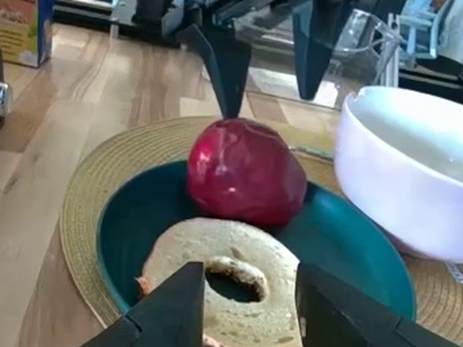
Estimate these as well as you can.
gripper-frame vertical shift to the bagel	down by 0.081 meters
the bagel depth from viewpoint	0.223 meters
